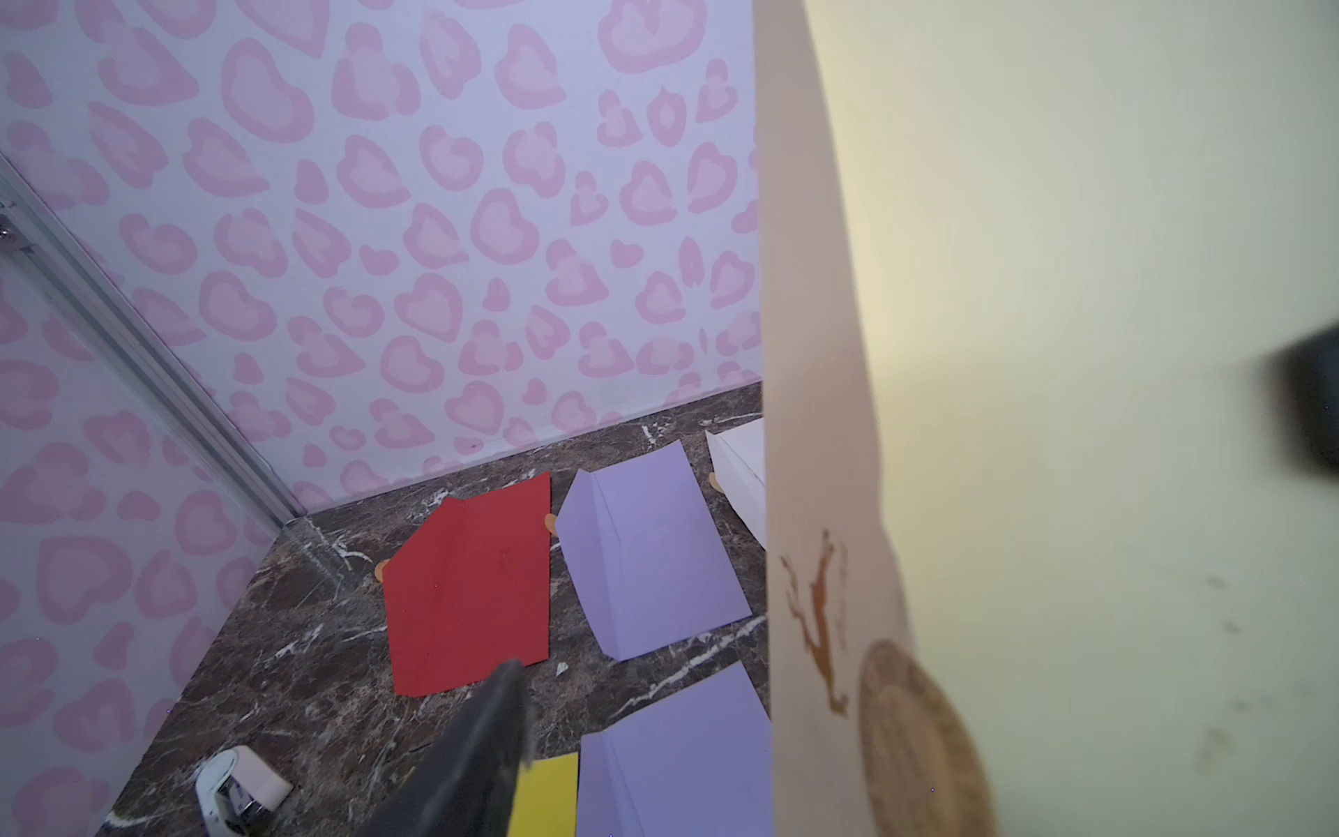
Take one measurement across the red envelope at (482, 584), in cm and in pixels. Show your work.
Physical size: about 15.2 cm
Opposite edges: (385, 593), (549, 579)
Size in pixels = sqrt((549 - 385)^2 + (593 - 579)^2) = 165 px
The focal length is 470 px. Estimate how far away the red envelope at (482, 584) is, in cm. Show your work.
Depth = focal length * physical size / size in pixels = 470 * 15.2 / 165 = 43.3 cm
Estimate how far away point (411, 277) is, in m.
0.517
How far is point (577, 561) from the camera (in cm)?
41.7
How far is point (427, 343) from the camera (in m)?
0.558
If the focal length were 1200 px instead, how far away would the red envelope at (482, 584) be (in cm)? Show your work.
Depth = focal length * physical size / size in pixels = 1200 * 15.2 / 165 = 110.5 cm
